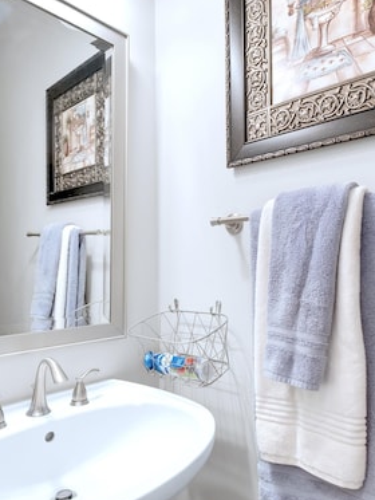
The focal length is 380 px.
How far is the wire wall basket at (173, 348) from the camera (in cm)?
115.5
